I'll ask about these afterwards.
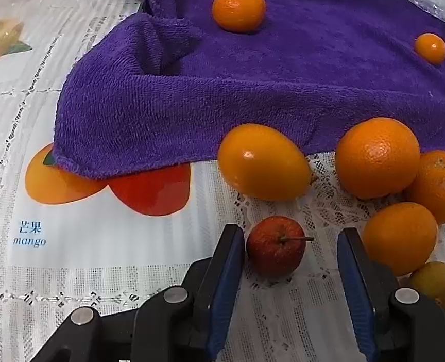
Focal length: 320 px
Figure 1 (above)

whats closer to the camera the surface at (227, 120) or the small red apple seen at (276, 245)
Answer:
small red apple seen at (276, 245)
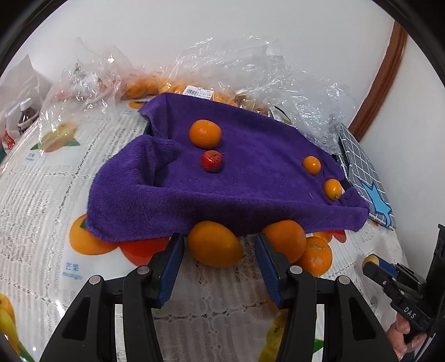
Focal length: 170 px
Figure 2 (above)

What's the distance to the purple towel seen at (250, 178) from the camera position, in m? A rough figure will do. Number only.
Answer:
0.20
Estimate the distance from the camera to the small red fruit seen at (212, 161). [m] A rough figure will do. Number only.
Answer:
0.18
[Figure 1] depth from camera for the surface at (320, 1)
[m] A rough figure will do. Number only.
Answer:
0.28
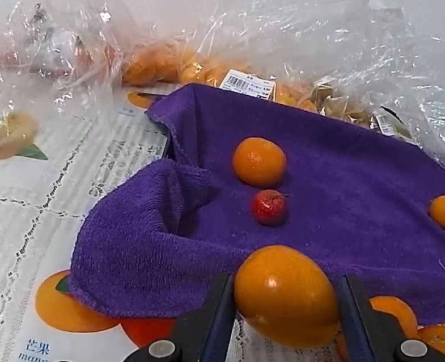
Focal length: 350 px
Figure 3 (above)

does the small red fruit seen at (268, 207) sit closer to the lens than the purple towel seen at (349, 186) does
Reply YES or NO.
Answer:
YES.
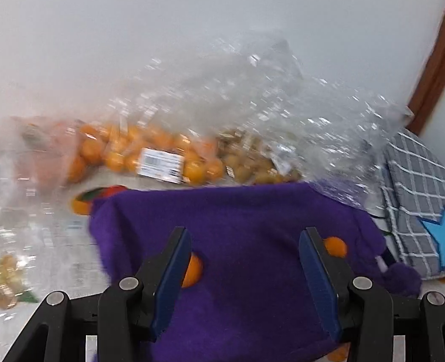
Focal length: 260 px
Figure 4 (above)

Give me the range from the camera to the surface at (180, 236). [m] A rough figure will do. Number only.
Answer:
0.11
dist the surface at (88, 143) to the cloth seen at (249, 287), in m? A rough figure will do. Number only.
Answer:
0.29
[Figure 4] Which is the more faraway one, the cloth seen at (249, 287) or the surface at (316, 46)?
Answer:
surface at (316, 46)
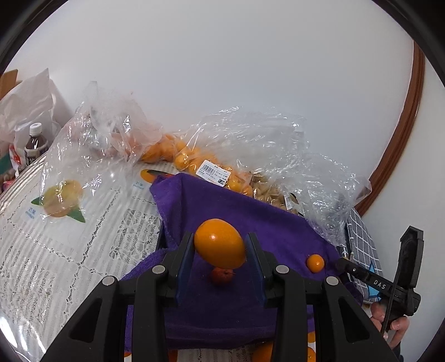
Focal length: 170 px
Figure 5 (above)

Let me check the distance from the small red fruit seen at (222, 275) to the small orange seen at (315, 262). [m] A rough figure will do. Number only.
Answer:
0.18
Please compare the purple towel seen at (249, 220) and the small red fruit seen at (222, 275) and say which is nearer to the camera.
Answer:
small red fruit
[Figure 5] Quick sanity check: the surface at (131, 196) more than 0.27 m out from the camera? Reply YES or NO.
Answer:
NO.
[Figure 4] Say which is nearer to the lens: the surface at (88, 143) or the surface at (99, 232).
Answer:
surface at (99, 232)
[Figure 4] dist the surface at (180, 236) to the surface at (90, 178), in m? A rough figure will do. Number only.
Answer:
0.29
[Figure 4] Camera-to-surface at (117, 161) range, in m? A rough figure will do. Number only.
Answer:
0.34
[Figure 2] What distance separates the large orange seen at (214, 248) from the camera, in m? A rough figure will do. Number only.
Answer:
0.11
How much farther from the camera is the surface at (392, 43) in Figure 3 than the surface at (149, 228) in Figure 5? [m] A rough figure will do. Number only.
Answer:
0.20
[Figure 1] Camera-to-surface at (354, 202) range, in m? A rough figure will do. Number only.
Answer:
0.15
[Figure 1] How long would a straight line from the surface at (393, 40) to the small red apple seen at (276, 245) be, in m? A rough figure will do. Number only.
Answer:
0.24
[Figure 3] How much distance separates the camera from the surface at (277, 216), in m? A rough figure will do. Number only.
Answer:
0.23
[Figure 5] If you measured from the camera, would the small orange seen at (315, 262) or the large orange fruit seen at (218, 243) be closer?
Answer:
large orange fruit
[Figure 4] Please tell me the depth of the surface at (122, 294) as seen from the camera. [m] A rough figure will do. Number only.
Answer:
0.07
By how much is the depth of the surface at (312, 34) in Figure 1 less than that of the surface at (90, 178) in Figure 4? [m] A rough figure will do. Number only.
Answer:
0.10
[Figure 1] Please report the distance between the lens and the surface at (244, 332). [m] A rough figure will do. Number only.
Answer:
0.11
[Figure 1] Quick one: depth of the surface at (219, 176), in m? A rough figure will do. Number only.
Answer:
0.15
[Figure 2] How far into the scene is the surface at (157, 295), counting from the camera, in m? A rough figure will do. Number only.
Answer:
0.06
